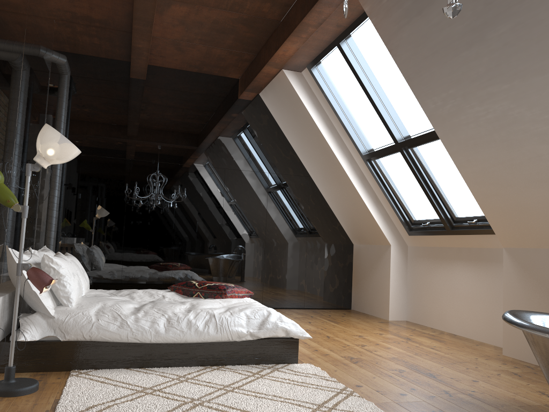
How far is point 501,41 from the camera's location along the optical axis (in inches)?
130

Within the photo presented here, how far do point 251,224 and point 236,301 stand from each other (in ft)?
9.14

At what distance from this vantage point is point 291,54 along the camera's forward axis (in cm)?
535

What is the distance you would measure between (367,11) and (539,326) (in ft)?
9.91

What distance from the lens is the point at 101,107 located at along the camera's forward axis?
644 centimetres

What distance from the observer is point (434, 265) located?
233 inches

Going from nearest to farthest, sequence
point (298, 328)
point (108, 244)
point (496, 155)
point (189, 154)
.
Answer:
point (298, 328), point (496, 155), point (108, 244), point (189, 154)

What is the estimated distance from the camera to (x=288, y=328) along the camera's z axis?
11.9ft

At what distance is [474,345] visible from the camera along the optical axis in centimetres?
483

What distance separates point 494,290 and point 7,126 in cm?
479

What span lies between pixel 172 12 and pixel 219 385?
12.9ft

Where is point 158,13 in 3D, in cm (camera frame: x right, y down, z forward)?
(-126, -209, 516)

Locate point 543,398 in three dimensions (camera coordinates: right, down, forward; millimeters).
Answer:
(1758, 1257, 3110)

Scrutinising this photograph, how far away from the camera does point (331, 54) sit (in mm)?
5530

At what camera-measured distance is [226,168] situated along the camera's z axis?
6921 millimetres

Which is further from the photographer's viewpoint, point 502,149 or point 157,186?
point 157,186

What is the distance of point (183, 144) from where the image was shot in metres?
6.75

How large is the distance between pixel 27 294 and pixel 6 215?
1001 mm

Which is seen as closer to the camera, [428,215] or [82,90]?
[428,215]

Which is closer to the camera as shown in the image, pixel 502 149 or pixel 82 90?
pixel 502 149

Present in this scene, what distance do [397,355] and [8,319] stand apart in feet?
10.2

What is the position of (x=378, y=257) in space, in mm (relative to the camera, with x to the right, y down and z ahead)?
(1466, 723, 6718)

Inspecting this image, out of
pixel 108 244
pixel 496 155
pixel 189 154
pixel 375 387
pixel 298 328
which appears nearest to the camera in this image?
pixel 375 387
